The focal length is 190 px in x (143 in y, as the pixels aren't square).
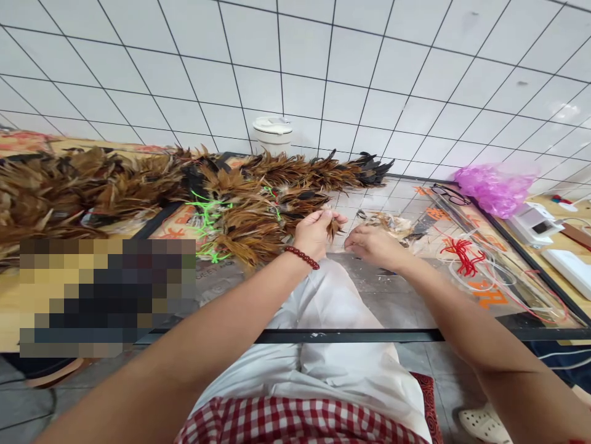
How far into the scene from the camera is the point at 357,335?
254mm

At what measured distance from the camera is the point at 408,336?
247mm

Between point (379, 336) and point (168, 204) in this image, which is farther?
point (168, 204)

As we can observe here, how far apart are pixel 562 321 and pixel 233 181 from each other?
0.67 m

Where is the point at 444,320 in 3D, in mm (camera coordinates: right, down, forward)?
(200, 177, 223)

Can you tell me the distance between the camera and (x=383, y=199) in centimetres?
75.7

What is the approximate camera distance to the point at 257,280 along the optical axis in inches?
10.24

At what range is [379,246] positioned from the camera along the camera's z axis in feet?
0.94

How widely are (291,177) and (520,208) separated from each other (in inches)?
25.05

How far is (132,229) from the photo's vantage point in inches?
17.06

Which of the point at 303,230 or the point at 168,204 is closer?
the point at 303,230

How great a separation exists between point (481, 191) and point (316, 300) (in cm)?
60.9

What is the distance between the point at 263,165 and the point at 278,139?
88 mm

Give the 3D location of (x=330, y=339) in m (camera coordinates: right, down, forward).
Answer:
(0.048, 0.209, 0.255)

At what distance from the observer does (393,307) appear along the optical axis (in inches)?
40.25

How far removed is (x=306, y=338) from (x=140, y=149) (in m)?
0.76

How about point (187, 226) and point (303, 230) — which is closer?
point (303, 230)

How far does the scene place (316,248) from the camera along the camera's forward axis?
0.991 feet

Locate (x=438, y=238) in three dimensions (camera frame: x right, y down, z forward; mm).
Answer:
(330, 51, 389)

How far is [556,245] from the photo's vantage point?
40.0cm

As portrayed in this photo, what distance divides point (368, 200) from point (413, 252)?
1.545 ft
